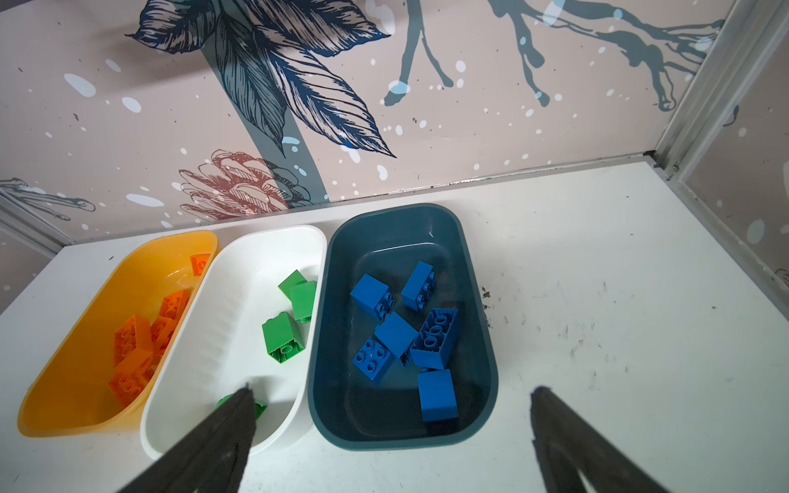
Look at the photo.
Q: Wiping the photo from its left edge toward its right edge, which gets reached sooner, the blue brick located at (437, 389) or the green lego located at (280, 329)?
A: the green lego
Q: From the camera's view, if the gripper moved a little leftward, would the space between it and the green lego located at (280, 329) get smaller or larger?
A: smaller
